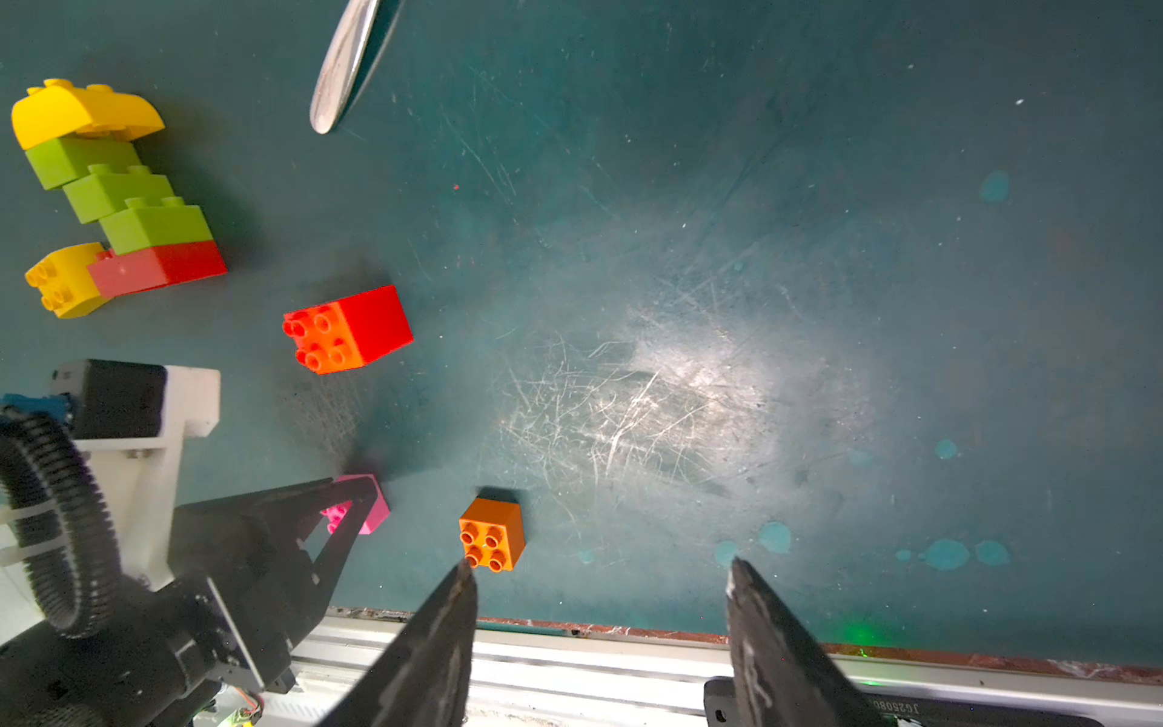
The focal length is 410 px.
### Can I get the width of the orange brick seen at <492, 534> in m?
The width of the orange brick seen at <492, 534> is 0.039 meters.

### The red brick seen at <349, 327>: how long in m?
At full length, the red brick seen at <349, 327> measures close to 0.059 meters.

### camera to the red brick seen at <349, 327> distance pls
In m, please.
From the lens, the red brick seen at <349, 327> is about 0.207 meters away.

